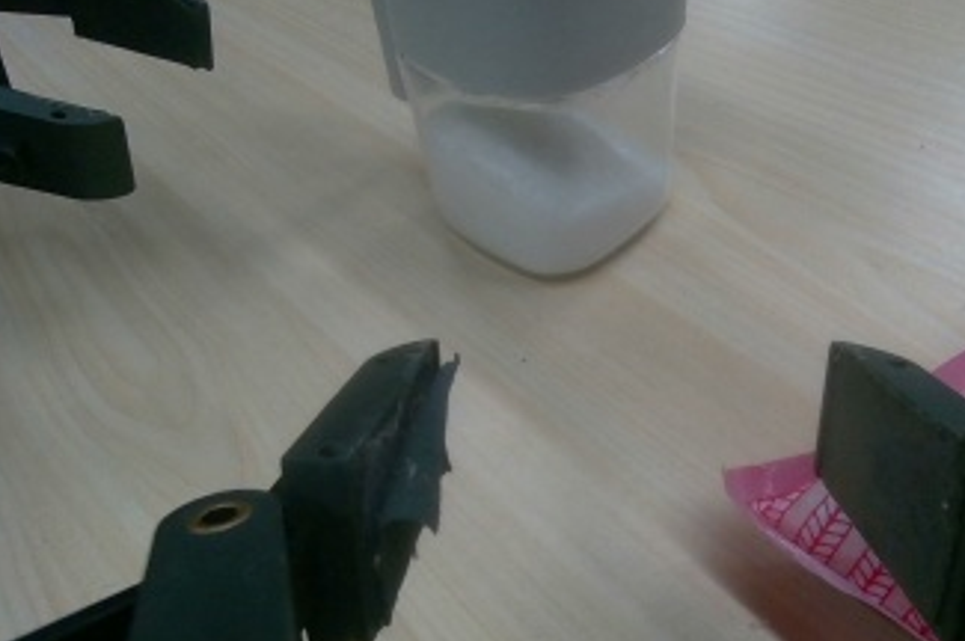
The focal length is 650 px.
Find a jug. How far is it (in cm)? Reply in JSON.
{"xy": [547, 126], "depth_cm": 18.5}
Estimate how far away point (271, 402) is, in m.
0.193
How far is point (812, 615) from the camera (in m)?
0.147
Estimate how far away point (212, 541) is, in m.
0.060
